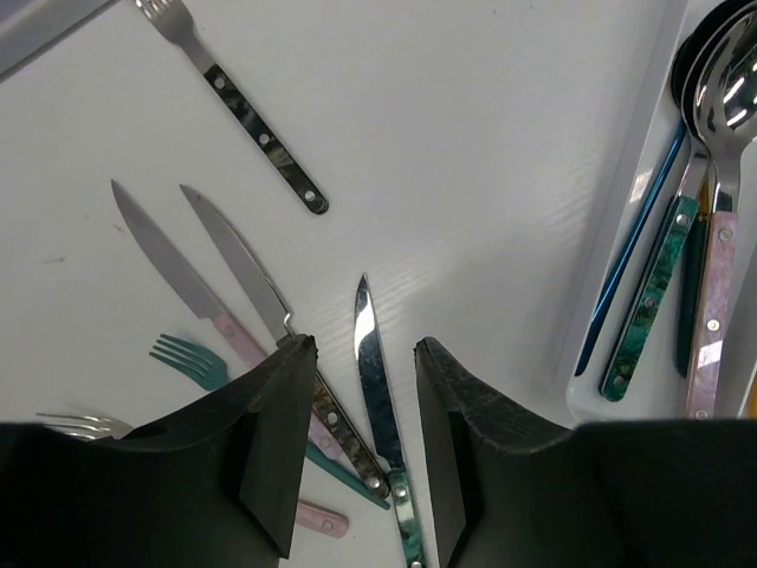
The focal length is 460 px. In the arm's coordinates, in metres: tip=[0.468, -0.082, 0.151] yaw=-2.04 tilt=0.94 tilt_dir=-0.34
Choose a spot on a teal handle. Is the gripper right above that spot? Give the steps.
Teal handle: at (681, 210)
Going straight down, the gripper lands at: (412, 326)
Offset right in the picture ≈ 0.144 m
Offset up in the picture ≈ 0.061 m
Picture right, in the arm's axes = (cos(yaw), sin(yaw)) = (cos(-2.04), sin(-2.04)) = (-0.452, -0.892)
Picture up, in the arm's axes = (-sin(yaw), cos(yaw)) = (0.892, -0.452)
Move = offset right * picture right + offset up * picture up = 0.144 * (-0.452, -0.892) + 0.061 * (0.892, -0.452) = (-0.011, -0.156) m
New position = tip + move = (0.468, -0.082) + (-0.011, -0.156) = (0.457, -0.238) m
Distance to move = sqrt((-0.011)^2 + (-0.156)^2) = 0.156 m
Lined up (within 0.02 m)? 0.156 >= 0.02, so no
